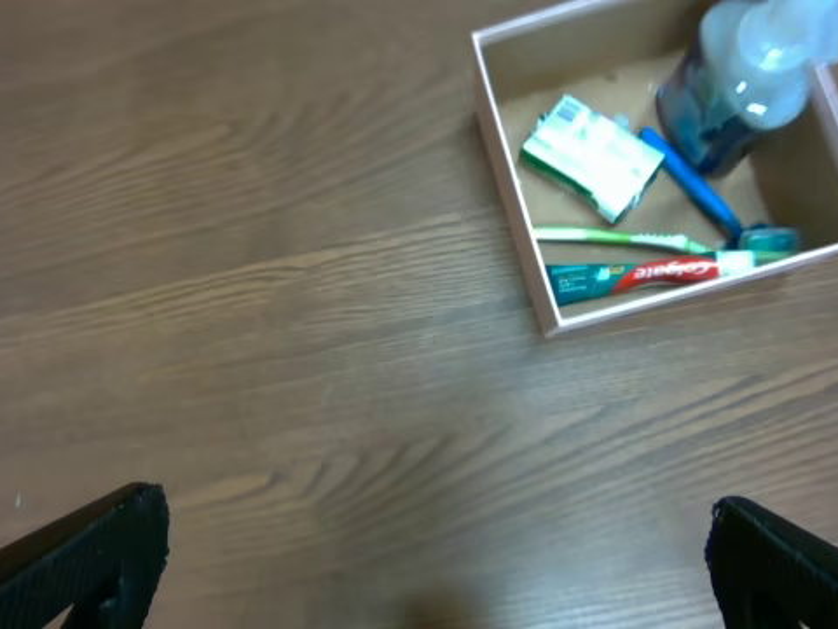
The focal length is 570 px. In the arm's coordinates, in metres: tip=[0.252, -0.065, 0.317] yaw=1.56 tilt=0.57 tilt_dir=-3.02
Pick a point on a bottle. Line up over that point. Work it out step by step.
Bottle: at (734, 95)
Spot straight below the gripper: (471, 409)
Error right in the picture ≈ 0.156 m
Error up in the picture ≈ 0.190 m
Picture right, in the arm's axes = (cos(yaw), sin(yaw)) = (cos(1.56), sin(1.56)) = (0.011, 1.000)
Picture up, in the arm's axes = (-sin(yaw), cos(yaw)) = (-1.000, 0.011)
Move = error right × picture right + error up × picture up = 0.156 × (0.011, 1.000) + 0.190 × (-1.000, 0.011) = (-0.188, 0.158) m
New position = tip + move = (0.252, -0.065) + (-0.188, 0.158) = (0.064, 0.093) m
Distance to move = √((-0.188)² + 0.158²) = 0.246 m
Lined up before moving (within 0.02 m)? 0.246 ≥ 0.02, so no
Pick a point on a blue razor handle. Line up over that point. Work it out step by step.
Blue razor handle: at (702, 194)
Spot straight below the gripper: (471, 409)
Error right in the picture ≈ 0.167 m
Error up in the picture ≈ 0.157 m
Picture right, in the arm's axes = (cos(yaw), sin(yaw)) = (cos(1.56), sin(1.56)) = (0.011, 1.000)
Picture up, in the arm's axes = (-sin(yaw), cos(yaw)) = (-1.000, 0.011)
Move = error right × picture right + error up × picture up = 0.167 × (0.011, 1.000) + 0.157 × (-1.000, 0.011) = (-0.155, 0.169) m
New position = tip + move = (0.252, -0.065) + (-0.155, 0.169) = (0.097, 0.104) m
Distance to move = √((-0.155)² + 0.169²) = 0.229 m
Lined up before moving (within 0.02 m)? 0.229 ≥ 0.02, so no
